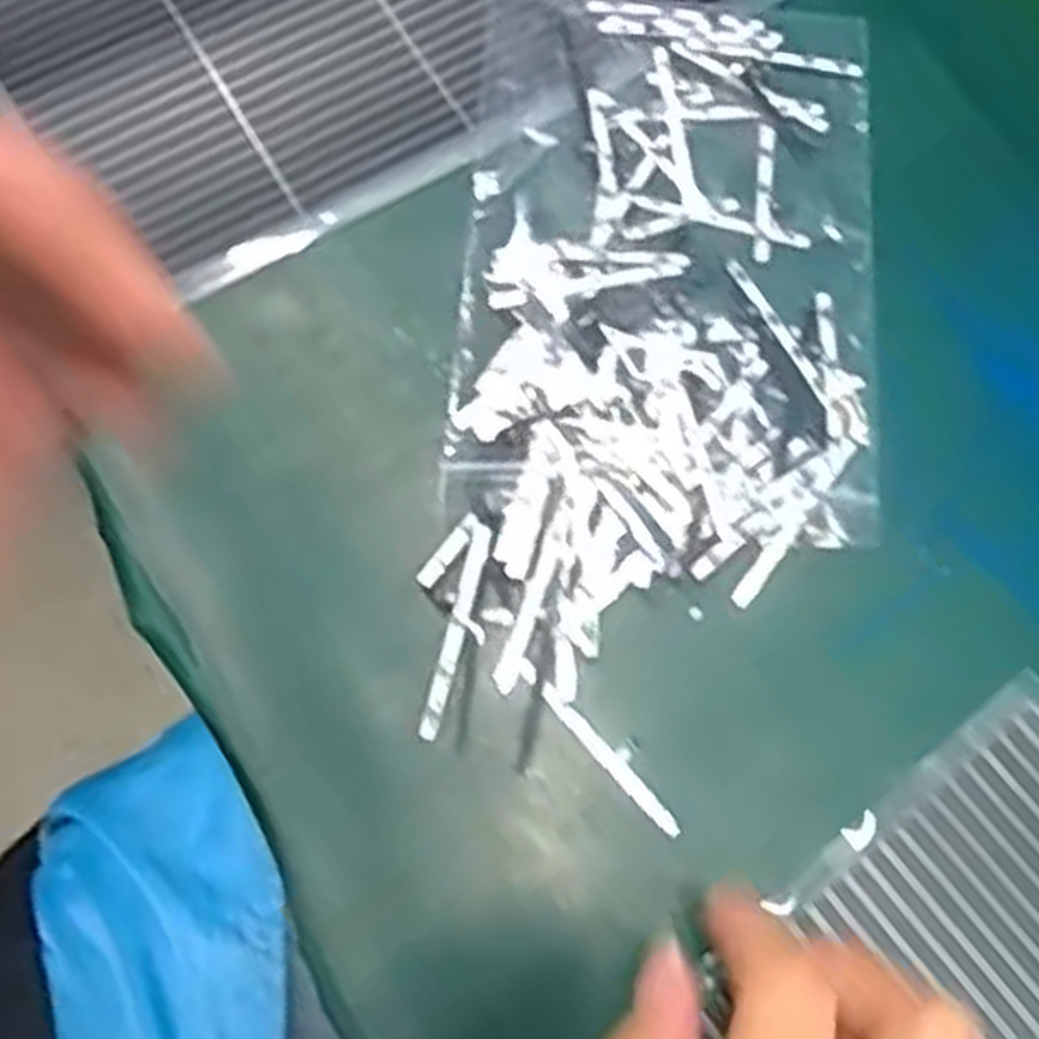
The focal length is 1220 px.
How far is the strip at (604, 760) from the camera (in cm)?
33.1
